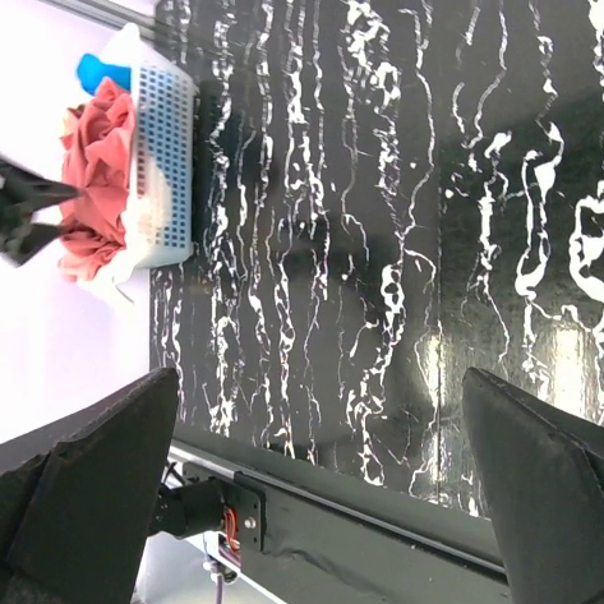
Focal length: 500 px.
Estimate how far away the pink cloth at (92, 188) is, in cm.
69.8
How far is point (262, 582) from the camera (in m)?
0.588
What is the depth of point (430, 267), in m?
0.422
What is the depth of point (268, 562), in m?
0.582
